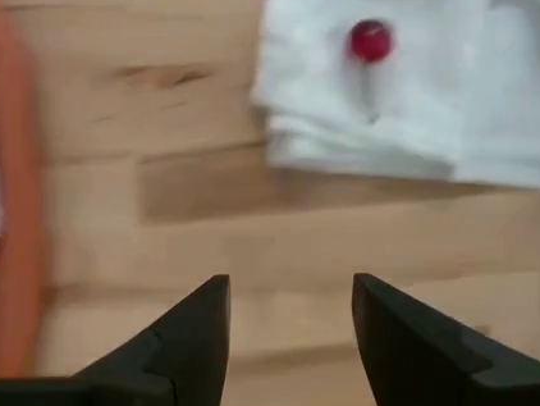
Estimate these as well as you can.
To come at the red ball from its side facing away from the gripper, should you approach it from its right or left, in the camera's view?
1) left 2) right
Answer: 2) right
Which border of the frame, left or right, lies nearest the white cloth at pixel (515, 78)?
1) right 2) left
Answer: 1) right
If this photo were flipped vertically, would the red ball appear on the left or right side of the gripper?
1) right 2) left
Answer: 1) right
